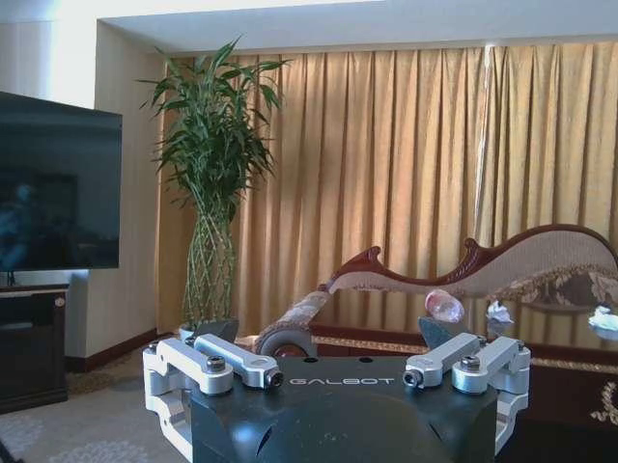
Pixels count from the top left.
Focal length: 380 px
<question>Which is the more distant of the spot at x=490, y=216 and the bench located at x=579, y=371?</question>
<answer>spot at x=490, y=216</answer>
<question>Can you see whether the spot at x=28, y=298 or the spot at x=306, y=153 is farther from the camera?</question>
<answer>spot at x=306, y=153</answer>
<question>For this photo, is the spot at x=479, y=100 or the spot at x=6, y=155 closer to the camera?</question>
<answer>spot at x=6, y=155</answer>
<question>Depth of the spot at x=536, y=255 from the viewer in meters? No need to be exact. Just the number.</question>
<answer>2.1</answer>
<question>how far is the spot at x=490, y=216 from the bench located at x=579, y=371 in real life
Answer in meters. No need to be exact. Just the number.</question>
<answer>2.2</answer>
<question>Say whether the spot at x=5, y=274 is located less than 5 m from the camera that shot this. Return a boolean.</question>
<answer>True</answer>
